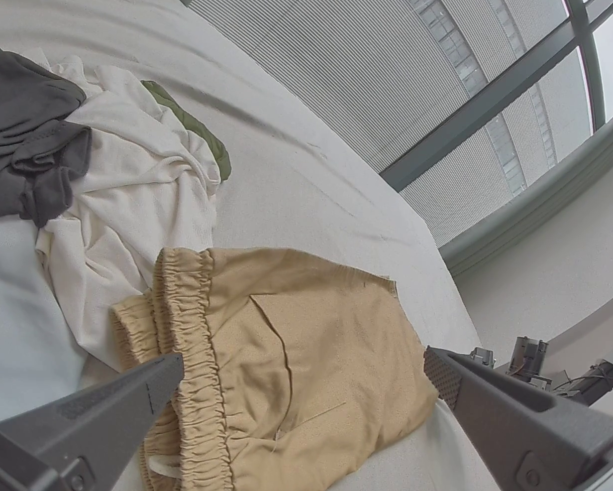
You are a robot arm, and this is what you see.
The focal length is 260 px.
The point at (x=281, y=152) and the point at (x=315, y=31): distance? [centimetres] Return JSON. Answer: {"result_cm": 92.0}
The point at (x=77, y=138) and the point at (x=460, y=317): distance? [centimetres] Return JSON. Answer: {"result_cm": 113.2}
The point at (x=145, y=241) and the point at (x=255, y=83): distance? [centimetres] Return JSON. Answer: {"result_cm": 66.1}
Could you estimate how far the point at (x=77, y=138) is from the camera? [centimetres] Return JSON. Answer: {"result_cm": 13.3}
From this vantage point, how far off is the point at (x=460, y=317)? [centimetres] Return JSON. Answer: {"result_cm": 89.7}
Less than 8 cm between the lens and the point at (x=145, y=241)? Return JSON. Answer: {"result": false}
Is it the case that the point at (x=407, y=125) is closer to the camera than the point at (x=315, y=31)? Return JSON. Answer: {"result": false}
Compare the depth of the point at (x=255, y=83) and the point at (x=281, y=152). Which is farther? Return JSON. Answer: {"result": "point at (x=255, y=83)"}
